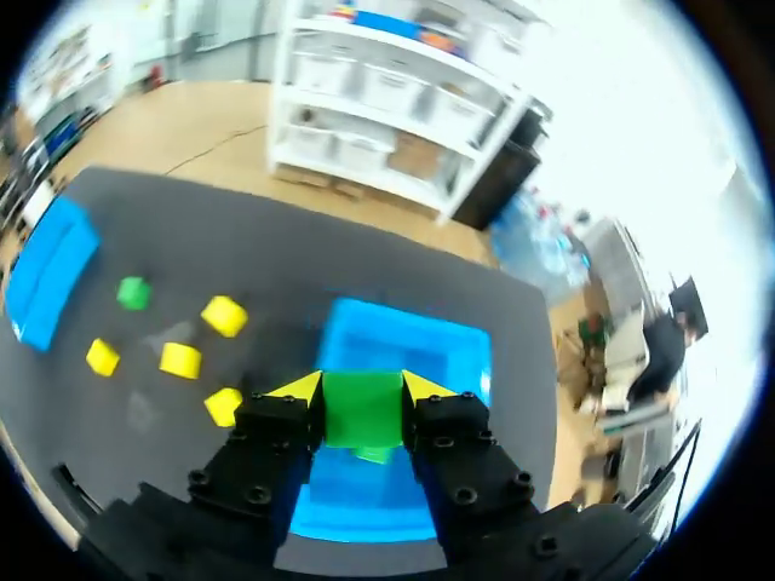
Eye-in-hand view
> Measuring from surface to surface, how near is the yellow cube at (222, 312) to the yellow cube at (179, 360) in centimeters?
3.2 centimetres
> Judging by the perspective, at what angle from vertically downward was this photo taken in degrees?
33°
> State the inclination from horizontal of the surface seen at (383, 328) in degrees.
86°
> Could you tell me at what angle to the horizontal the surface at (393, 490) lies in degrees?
2°
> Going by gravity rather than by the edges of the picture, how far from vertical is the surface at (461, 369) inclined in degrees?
3°
